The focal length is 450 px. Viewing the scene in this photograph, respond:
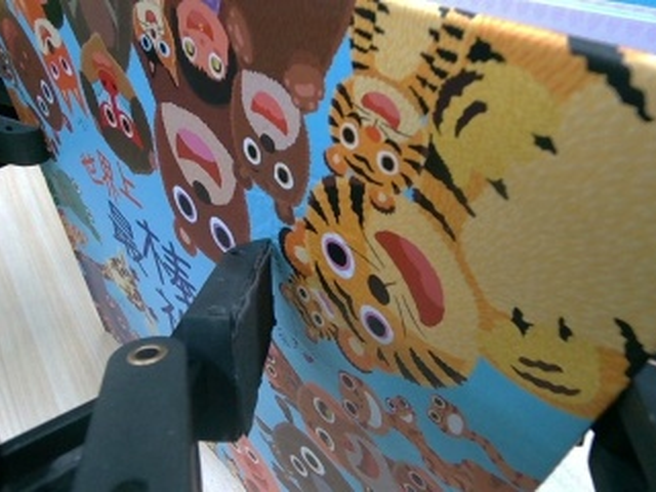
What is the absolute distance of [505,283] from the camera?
0.061 meters

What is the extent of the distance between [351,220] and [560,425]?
0.045m

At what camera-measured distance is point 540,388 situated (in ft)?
0.214

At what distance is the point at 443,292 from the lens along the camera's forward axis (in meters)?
0.070

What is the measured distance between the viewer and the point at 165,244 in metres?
0.172

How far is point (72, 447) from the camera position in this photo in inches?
2.55

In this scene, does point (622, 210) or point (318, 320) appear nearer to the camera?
point (622, 210)

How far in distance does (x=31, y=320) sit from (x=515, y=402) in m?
0.375

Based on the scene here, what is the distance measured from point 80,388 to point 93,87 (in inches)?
9.19

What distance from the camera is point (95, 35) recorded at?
0.121 m

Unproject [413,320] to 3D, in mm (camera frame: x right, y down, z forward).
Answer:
(15, 13, 78)

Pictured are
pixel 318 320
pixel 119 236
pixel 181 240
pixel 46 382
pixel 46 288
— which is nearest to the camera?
pixel 318 320

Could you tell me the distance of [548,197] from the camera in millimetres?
51

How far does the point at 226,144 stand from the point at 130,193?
3.76 inches

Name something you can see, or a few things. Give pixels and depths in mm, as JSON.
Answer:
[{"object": "cover", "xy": [515, 206], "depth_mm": 55}]

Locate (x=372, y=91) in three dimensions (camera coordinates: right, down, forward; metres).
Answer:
(0.006, -0.022, 0.062)

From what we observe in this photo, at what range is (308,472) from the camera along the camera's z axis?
172 millimetres

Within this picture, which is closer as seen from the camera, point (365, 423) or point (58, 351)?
point (365, 423)
